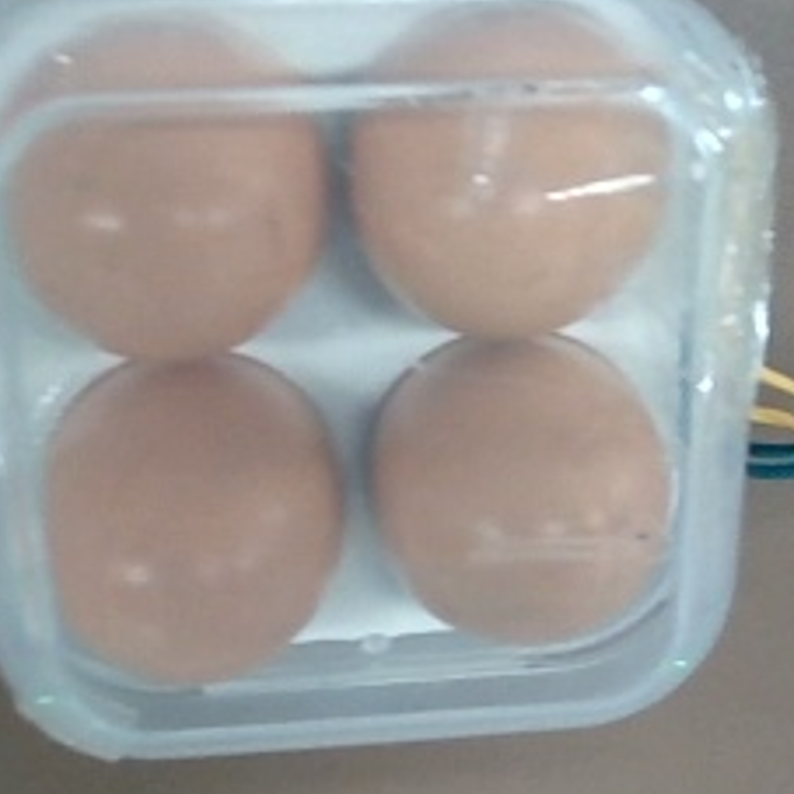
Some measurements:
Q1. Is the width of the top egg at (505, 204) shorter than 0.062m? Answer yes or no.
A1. yes

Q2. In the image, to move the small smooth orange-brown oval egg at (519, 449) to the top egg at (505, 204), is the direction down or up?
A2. up

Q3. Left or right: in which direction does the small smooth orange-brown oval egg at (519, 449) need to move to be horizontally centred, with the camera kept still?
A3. left

